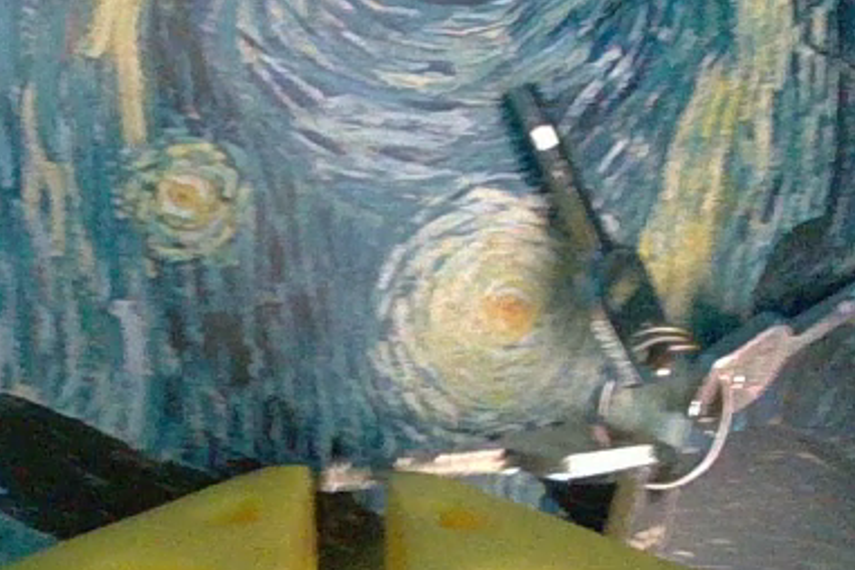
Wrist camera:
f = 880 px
The lateral move that lines the hand up with the key near (559,458) is 2.5 centimeters right.
Measured along the approach axis, the fingertips are short of the key near (559,458) by 1.0 centimeters.
